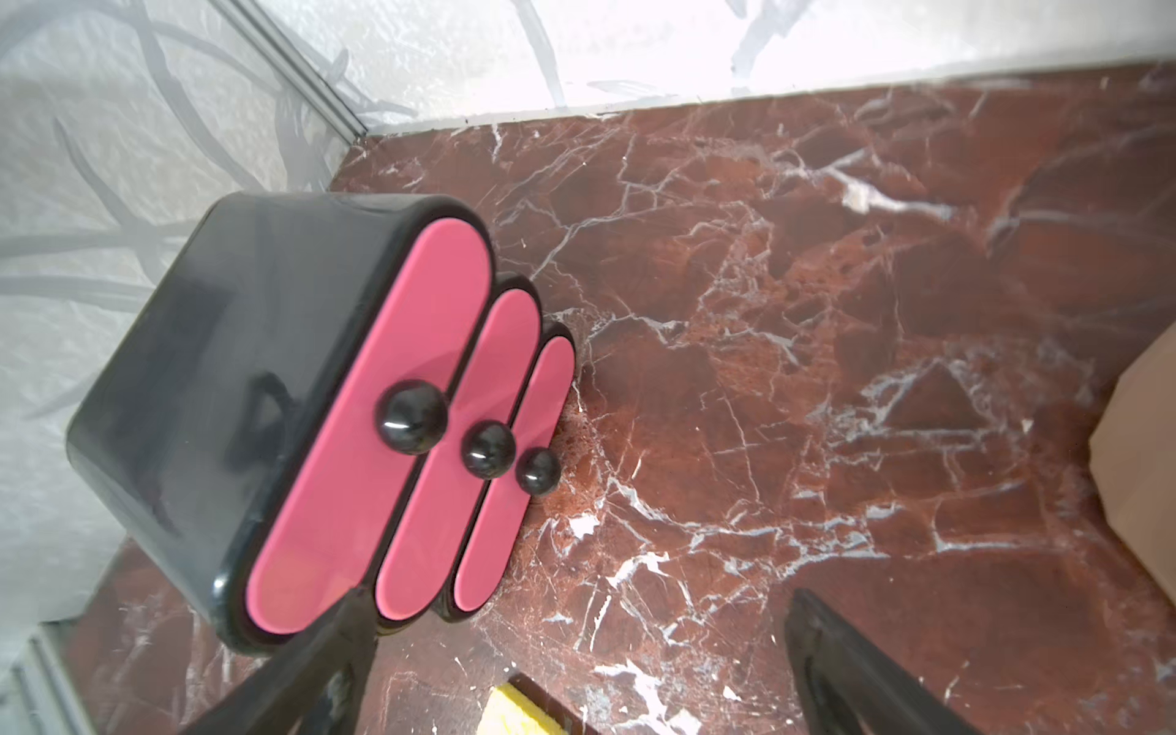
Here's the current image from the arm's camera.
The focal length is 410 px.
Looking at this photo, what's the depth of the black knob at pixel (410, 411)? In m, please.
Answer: 0.172 meters
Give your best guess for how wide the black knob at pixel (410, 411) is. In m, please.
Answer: 0.029 meters
